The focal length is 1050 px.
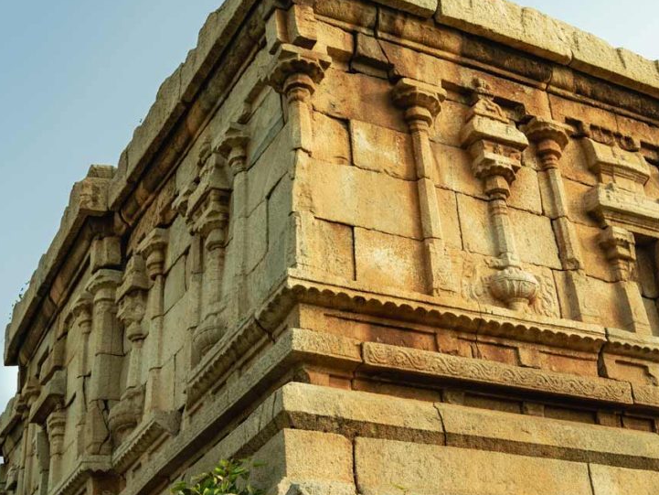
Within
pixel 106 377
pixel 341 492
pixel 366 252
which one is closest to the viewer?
pixel 341 492

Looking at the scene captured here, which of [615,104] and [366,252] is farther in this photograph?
[615,104]

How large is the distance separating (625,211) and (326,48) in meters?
2.79

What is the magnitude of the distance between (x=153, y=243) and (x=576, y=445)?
469cm

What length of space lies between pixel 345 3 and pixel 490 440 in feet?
11.9

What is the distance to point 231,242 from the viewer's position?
26.6 ft

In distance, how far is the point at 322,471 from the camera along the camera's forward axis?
5.92 metres

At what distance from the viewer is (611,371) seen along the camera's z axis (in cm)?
755

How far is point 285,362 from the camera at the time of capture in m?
6.34

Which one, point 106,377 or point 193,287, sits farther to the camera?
point 106,377

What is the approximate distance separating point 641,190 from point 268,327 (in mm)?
3880

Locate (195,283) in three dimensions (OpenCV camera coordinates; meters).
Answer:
(-1.10, 0.29, 8.60)

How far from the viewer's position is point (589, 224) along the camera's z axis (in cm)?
846

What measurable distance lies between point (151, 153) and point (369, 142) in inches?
121

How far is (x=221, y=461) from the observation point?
6.30m

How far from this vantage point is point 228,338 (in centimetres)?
723

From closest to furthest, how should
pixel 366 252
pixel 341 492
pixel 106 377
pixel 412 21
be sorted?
pixel 341 492 < pixel 366 252 < pixel 412 21 < pixel 106 377

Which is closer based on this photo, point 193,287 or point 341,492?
point 341,492

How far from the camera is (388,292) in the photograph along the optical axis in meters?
6.78

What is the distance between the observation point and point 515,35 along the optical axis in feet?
28.8

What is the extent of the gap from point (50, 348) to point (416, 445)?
7.30m

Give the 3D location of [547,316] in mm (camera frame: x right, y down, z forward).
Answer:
(1578, 495, 7548)

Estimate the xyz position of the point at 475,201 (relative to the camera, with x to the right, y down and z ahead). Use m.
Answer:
(1.11, -0.35, 7.96)
